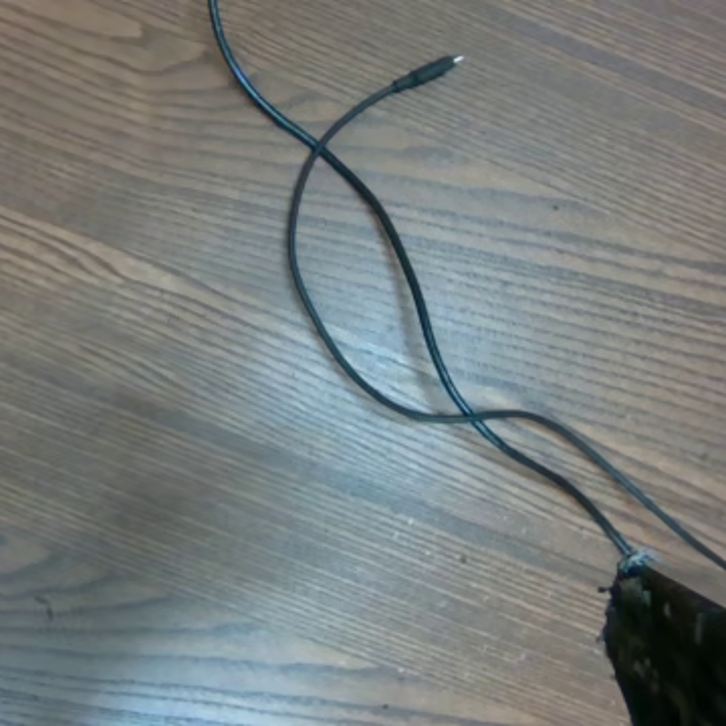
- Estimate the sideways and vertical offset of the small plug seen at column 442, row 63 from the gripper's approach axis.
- Right 3.3 inches; up 2.5 inches.
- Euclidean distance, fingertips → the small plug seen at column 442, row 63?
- Around 14.0 inches.
